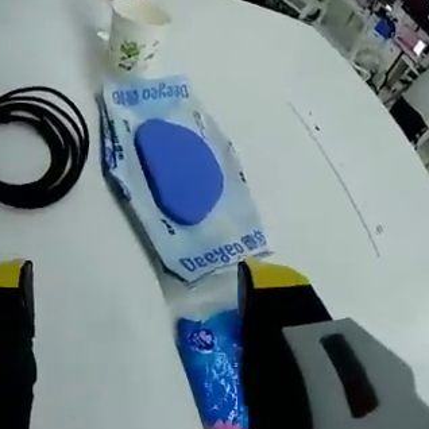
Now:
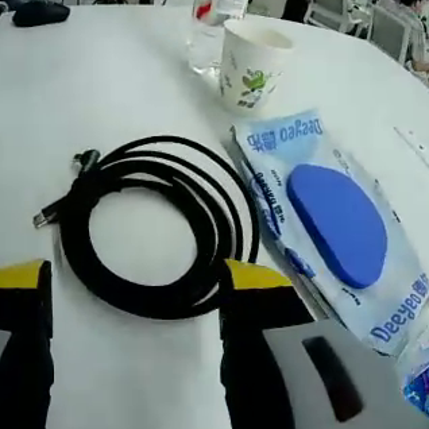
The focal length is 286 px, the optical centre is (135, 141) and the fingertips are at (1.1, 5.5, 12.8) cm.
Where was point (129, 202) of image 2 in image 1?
[10, 130]
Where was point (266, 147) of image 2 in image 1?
[128, 103]
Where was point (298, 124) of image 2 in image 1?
[162, 87]
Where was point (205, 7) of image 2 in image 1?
out of view
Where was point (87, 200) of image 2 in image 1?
out of view
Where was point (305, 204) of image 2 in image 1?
[145, 149]
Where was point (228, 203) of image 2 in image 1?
[79, 136]
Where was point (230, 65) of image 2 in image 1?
[113, 34]
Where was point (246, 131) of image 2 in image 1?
[112, 88]
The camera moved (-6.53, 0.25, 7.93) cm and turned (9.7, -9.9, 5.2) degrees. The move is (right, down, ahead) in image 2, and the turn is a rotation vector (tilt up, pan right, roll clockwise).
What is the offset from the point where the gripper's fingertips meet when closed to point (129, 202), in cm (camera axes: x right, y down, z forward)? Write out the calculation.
Match in image 1: (10, 130)
Lens distortion: too large to triangulate
Depth by eye ≈ 18.2 cm
Right of the camera = (x - centre x) * depth / focal length = (129 - 135) * 18.2 / 286 = -0.4 cm
Down from the camera = (y - centre y) * depth / focal length = (202 - 141) * 18.2 / 286 = 3.9 cm
Offset = (right, down, depth) - fingertips = (-0.4, 3.9, 18.2) - (1.1, 5.5, 12.8) = (-1.5, -1.6, 5.4) cm
Would closing now pinch that exact spot? no
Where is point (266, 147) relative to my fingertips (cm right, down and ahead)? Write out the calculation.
Match in image 1: (128, 103)
Lens distortion: too large to triangulate
Depth by eye ≈ 22.1 cm
Right of the camera ≈ 10.9 cm
Down from the camera ≈ 0.5 cm
Offset = (right, down, depth) - fingertips = (10.9, 0.5, 22.1) - (1.1, 5.5, 12.8) = (9.8, -5.0, 9.3) cm
Would closing now pinch that exact spot? no
